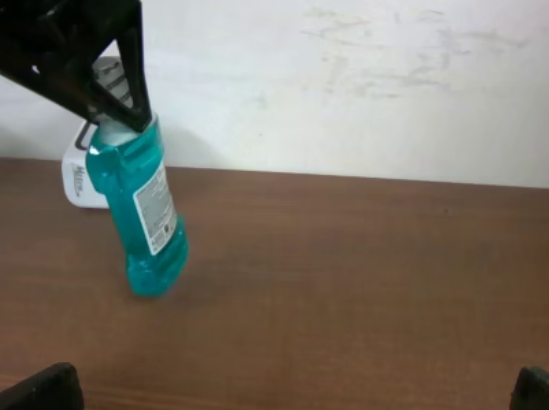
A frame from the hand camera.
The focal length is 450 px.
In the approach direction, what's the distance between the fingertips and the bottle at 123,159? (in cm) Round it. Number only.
20
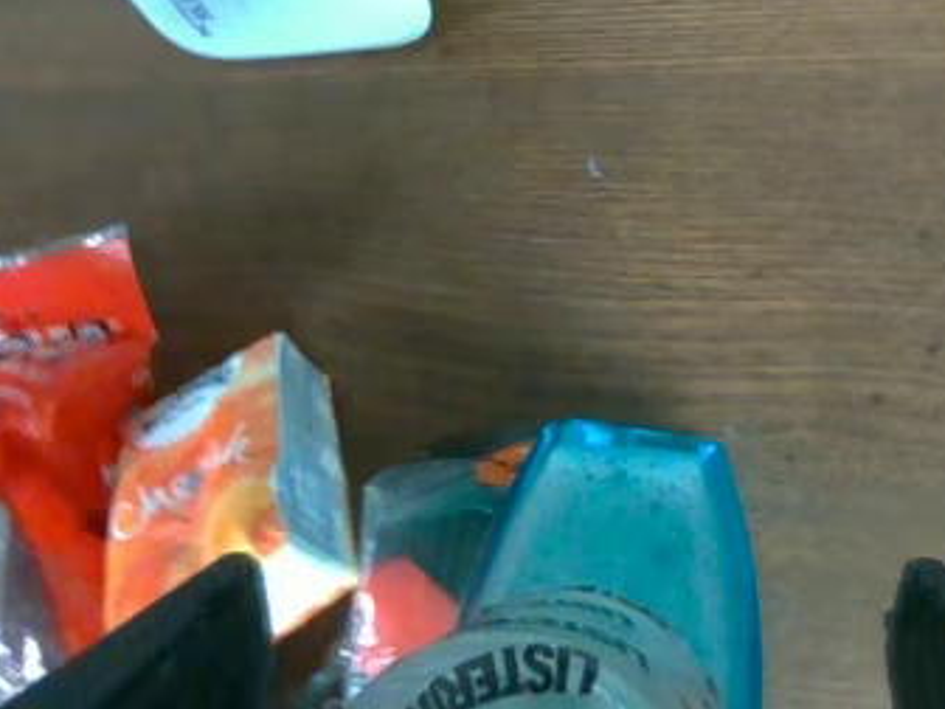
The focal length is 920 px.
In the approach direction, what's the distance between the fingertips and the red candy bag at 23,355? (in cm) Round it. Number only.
13
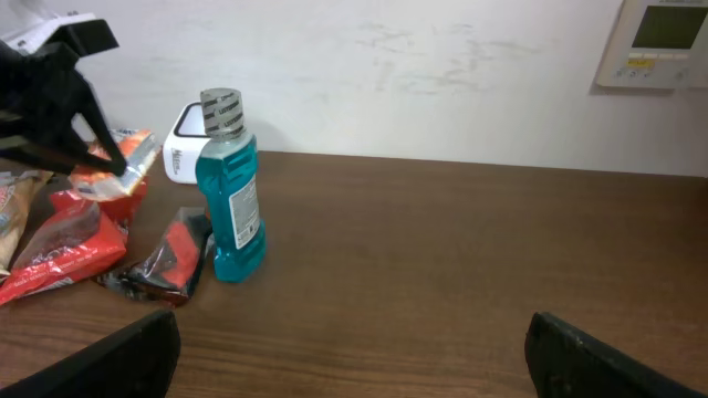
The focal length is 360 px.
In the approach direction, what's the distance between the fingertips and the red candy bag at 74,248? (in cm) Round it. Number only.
20
